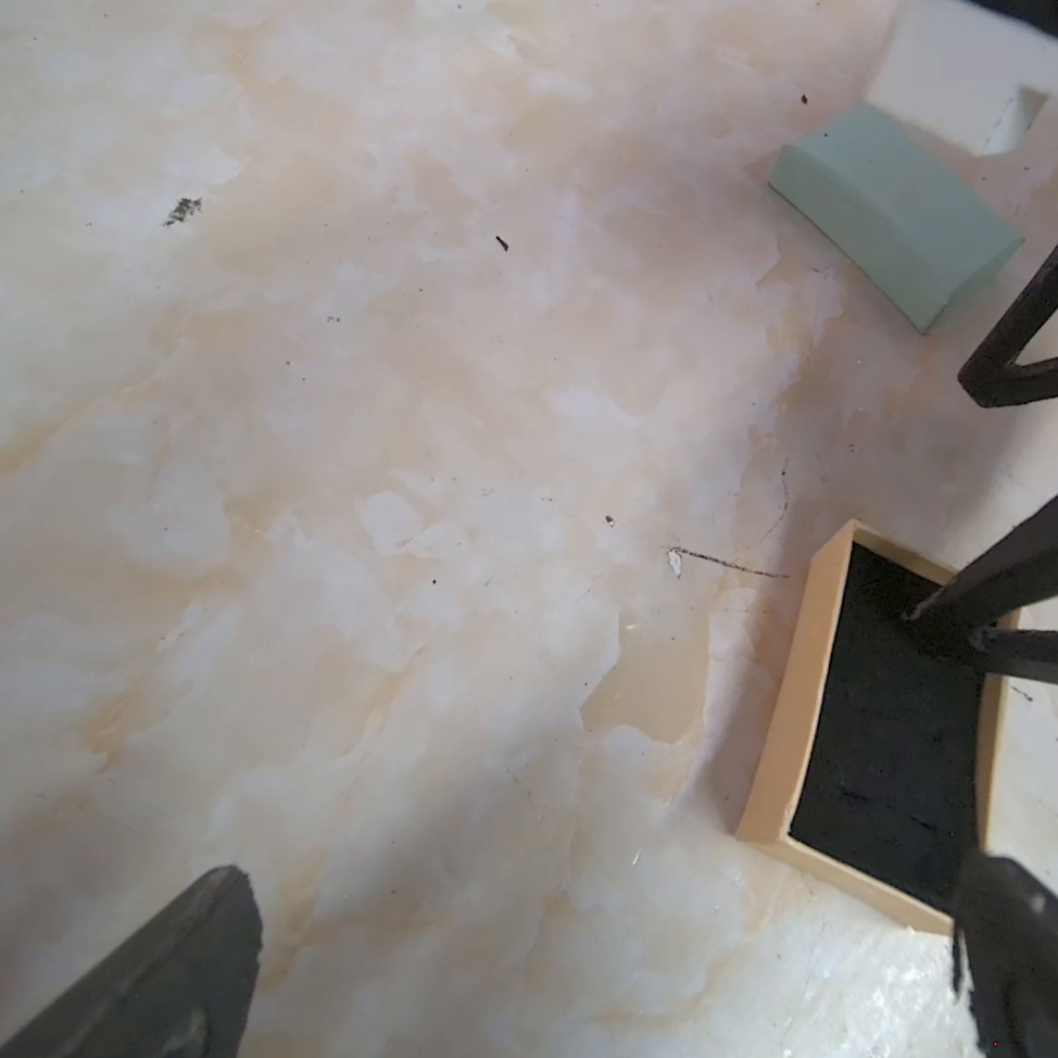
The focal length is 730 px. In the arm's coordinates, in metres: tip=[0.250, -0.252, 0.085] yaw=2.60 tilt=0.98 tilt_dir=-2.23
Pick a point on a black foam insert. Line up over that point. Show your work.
Black foam insert: at (885, 811)
Where the gripper would land: (542, 915)
Offset right in the picture ≈ 0.072 m
Offset up in the picture ≈ 0.018 m
Picture right, in the arm's axes = (cos(yaw), sin(yaw)) = (cos(2.60), sin(2.60)) = (-0.857, 0.516)
Picture up, in the arm's axes = (-sin(yaw), cos(yaw)) = (-0.516, -0.857)
Move = offset right × picture right + offset up × picture up = 0.072 × (-0.857, 0.516) + 0.018 × (-0.516, -0.857) = (-0.071, 0.022) m
New position = tip + move = (0.250, -0.252) + (-0.071, 0.022) = (0.179, -0.230) m
Distance to move = √((-0.071)² + 0.022²) = 0.074 m
Lined up before the move (within 0.02 m)? 0.074 ≥ 0.02, so no
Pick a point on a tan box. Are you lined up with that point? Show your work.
Tan box: at (791, 734)
Where the gripper would land: (542, 915)
Offset right in the picture ≈ 0.056 m
Offset up in the picture ≈ 0.035 m
Picture right, in the arm's axes = (cos(yaw), sin(yaw)) = (cos(2.60), sin(2.60)) = (-0.857, 0.516)
Picture up, in the arm's axes = (-sin(yaw), cos(yaw)) = (-0.516, -0.857)
Move = offset right × picture right + offset up × picture up = 0.056 × (-0.857, 0.516) + 0.035 × (-0.516, -0.857) = (-0.066, -0.001) m
New position = tip + move = (0.250, -0.252) + (-0.066, -0.001) = (0.184, -0.253) m
Distance to move = √((-0.066)² + (-0.001)²) = 0.066 m
Lined up (within 0.02 m)? 0.066 ≥ 0.02, so no
